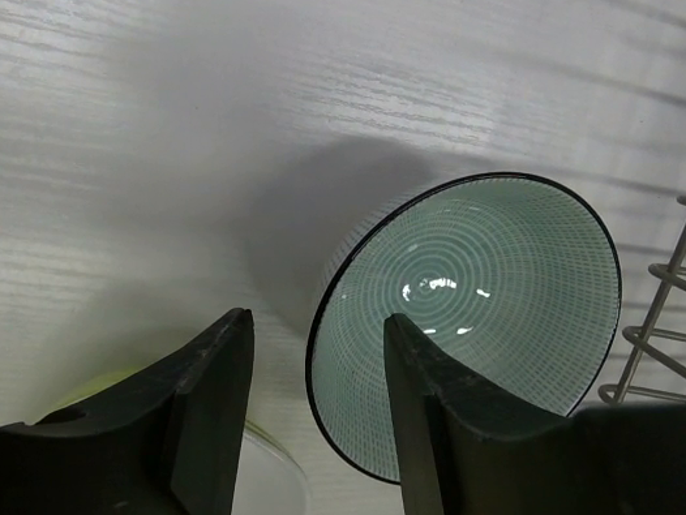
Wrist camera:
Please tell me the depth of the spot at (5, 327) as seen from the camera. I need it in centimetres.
about 17.3 cm

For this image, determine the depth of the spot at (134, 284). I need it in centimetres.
about 18.2 cm

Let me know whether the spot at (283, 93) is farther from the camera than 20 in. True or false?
false

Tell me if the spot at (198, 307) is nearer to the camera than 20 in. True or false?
true

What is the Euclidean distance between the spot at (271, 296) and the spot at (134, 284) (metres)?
about 0.050 m

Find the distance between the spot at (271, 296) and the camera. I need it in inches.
about 7.8 in

